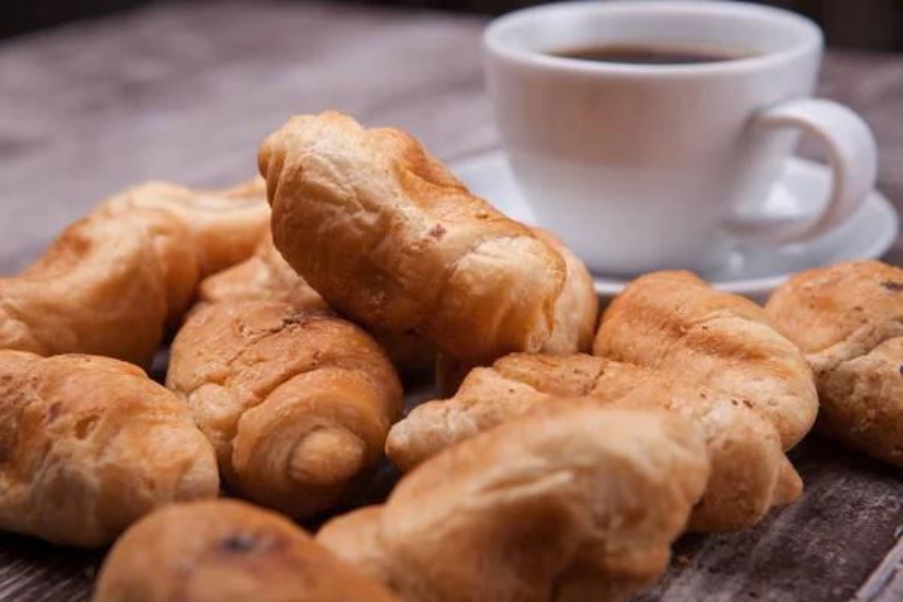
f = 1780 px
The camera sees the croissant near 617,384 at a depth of 37.6cm.
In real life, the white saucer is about 12.9cm long.
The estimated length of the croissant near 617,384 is 7.8cm.
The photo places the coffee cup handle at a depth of 48.2cm.
